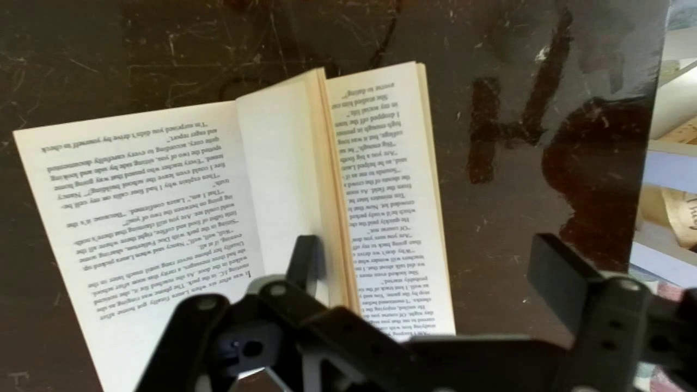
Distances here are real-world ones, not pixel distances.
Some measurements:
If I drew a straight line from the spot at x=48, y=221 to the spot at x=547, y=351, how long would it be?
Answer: 8.8 inches
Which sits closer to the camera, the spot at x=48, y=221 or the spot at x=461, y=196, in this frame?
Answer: the spot at x=48, y=221
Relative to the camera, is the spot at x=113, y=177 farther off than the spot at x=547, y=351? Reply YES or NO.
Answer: YES
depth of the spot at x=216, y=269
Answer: 9.4 inches
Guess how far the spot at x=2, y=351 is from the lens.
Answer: 10.1 inches
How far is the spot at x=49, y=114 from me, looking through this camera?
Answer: 9.2 inches
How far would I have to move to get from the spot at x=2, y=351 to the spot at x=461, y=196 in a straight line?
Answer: 12.6 inches
